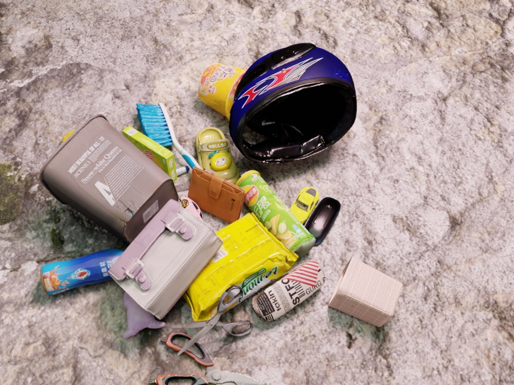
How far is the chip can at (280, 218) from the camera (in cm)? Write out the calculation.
Edges: (241, 176), (307, 253)
Real size parallel to the image plane ≈ 22.5 cm
Apparent size = √((307 - 241)² + (253 - 176)²) = 101 px
Focal length ≈ 490 px
Depth = focal length · real size / apparent size = 490 · 22.5 / 101 = 109.2 cm
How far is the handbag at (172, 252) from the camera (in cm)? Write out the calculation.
Edges: (201, 219), (134, 300)
Real size parallel to the image plane ≈ 20.8 cm
Apparent size = √((201 - 134)² + (300 - 219)²) = 105 px
Depth = focal length · real size / apparent size = 490 · 20.8 / 105 = 97.1 cm
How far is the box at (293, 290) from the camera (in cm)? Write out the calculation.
Edges: (256, 313), (321, 269)
Real size parallel to the image plane ≈ 16.2 cm
Apparent size = √((321 - 256)² + (313 - 269)²) = 78 px
Depth = focal length · real size / apparent size = 490 · 16.2 / 78 = 101.8 cm
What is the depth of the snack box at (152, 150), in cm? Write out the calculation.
Edges: (123, 129), (177, 178)
Real size parallel to the image plane ≈ 17.3 cm
Apparent size = √((177 - 123)² + (178 - 129)²) = 73 px
Depth = focal length · real size / apparent size = 490 · 17.3 / 73 = 116.1 cm
